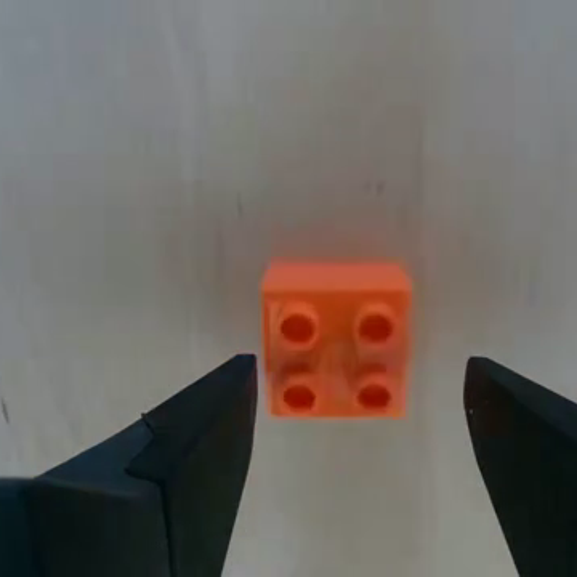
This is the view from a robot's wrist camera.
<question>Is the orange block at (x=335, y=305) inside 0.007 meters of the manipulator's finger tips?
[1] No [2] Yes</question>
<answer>[1] No</answer>
